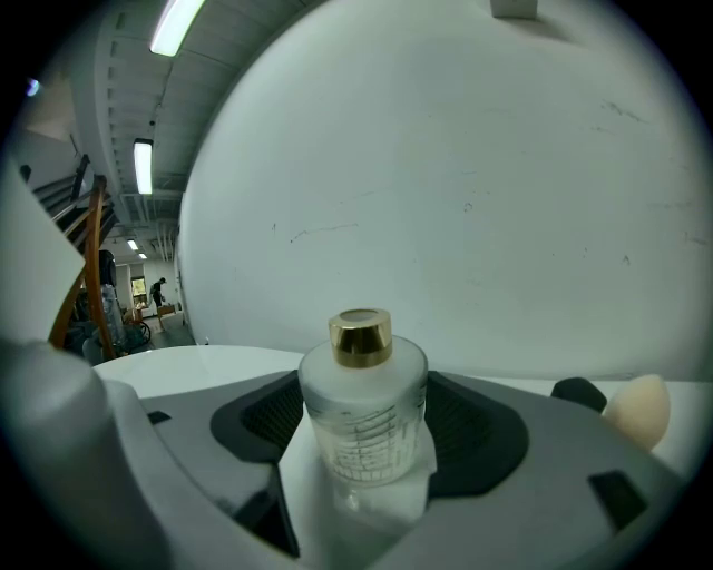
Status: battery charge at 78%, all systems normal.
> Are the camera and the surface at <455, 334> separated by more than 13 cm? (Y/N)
Y
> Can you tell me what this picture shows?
A fisheye view of a gripper with black pads around a clear and frosted bottle with a gold cap, on a white table in front of a white wall.
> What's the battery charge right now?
The battery charge is at 78%.
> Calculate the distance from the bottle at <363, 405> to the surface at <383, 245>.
Around 17 cm
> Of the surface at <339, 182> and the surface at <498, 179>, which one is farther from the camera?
The surface at <339, 182>
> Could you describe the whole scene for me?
In the foreground, a grey gripper with black pads surrounds a gold-capped bottle on a white surface, with a plain, slightly scuffed white wall behind it. On the left, the view opens into a long indoor space with bright ceiling lights, wooden pieces and a dark figure near a window in the distance. The image is round and strongly curved, with dark corners.
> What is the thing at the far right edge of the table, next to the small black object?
A rounded, cream-coloured object.
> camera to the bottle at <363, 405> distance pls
Around 6 cm
